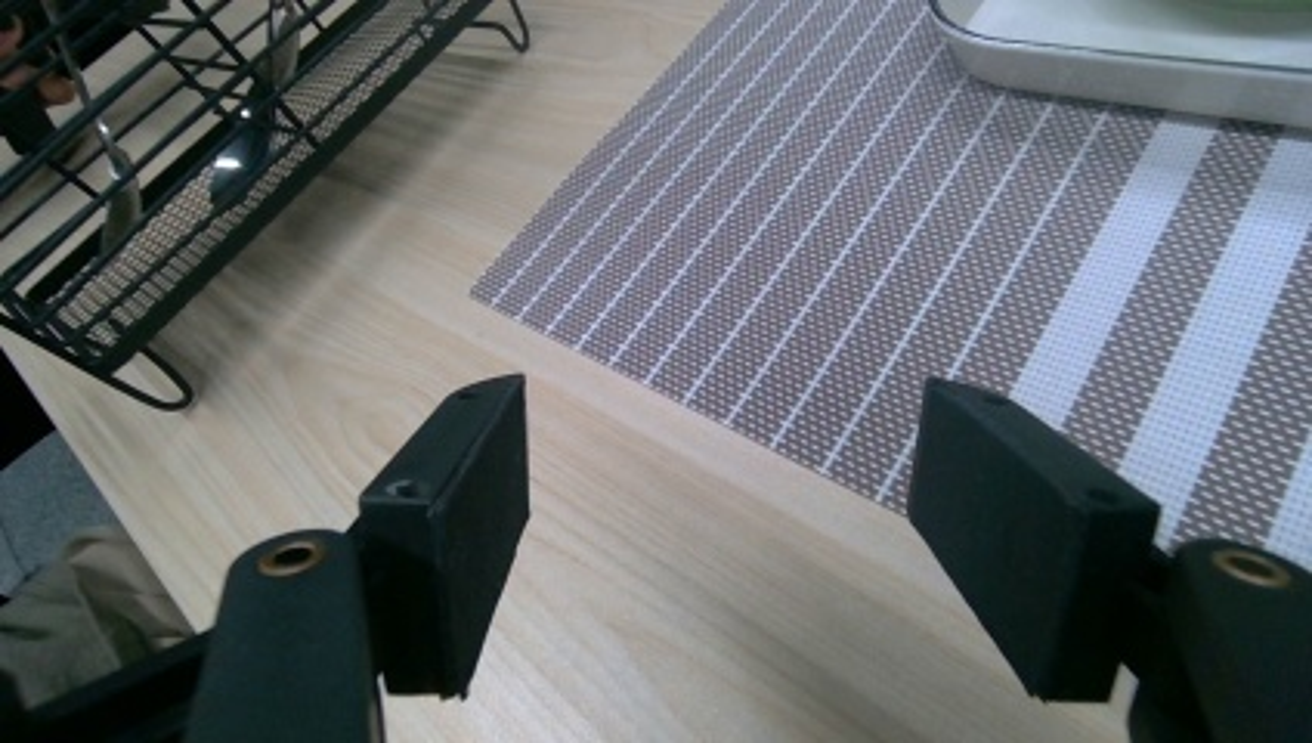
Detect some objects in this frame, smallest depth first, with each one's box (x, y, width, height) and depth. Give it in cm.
white tray: [931, 0, 381, 127], 16.5 cm
striped woven placemat: [473, 0, 839, 563], 18.3 cm
metal spoon: [210, 0, 90, 204], 24.1 cm

